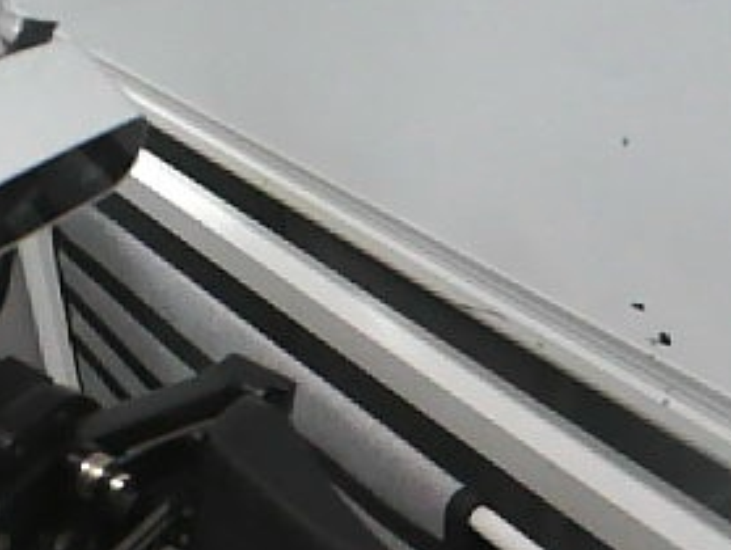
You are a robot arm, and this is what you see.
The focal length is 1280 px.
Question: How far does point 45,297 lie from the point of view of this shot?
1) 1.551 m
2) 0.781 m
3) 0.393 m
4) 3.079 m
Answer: 2) 0.781 m

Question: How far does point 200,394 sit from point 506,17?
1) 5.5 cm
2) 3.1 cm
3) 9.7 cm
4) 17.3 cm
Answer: 4) 17.3 cm

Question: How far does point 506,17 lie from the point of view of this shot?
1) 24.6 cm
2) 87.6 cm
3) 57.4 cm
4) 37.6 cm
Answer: 4) 37.6 cm

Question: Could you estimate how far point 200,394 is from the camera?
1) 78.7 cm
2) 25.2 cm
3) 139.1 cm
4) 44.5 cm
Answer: 2) 25.2 cm

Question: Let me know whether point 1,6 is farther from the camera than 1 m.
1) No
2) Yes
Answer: 1) No

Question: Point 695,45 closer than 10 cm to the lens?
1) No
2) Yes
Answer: 1) No

